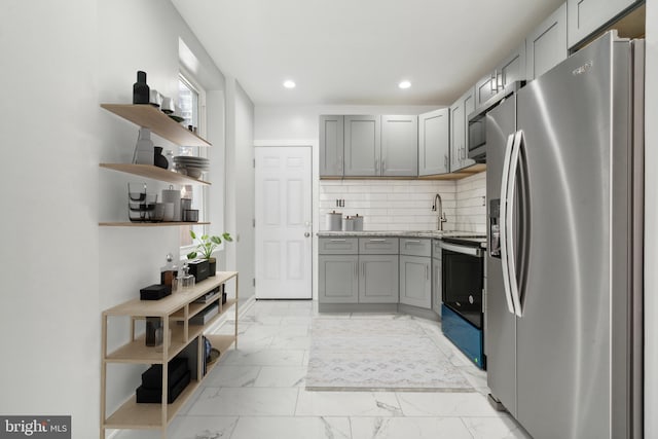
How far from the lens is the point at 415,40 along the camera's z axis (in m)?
2.92

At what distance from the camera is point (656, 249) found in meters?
1.13

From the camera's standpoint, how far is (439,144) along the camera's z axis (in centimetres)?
397

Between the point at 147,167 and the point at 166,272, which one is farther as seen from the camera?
the point at 166,272

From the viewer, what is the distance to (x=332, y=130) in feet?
13.8

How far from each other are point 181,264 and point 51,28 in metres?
1.57

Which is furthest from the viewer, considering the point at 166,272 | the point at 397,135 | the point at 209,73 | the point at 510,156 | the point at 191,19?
the point at 397,135

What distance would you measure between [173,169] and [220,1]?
125 cm

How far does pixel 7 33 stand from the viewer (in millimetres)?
1166

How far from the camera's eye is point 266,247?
15.1 ft

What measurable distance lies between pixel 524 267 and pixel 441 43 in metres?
2.26

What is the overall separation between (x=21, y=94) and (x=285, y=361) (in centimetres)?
226

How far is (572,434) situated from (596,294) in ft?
1.90

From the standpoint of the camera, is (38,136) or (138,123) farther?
(138,123)

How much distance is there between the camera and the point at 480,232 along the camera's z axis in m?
3.66

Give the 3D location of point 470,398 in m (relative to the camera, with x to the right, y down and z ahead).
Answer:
(0.89, 1.12, 2.12)

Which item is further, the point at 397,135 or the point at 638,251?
the point at 397,135

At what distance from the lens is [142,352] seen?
67.0 inches

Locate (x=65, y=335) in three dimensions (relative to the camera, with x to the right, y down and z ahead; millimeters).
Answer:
(-1102, 485, 1409)

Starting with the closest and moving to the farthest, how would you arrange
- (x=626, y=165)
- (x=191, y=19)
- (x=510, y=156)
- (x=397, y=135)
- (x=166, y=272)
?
(x=626, y=165), (x=510, y=156), (x=166, y=272), (x=191, y=19), (x=397, y=135)

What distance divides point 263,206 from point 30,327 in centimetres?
339

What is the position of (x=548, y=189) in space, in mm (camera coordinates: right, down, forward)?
(931, -126, 1431)

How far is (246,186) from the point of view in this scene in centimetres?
419
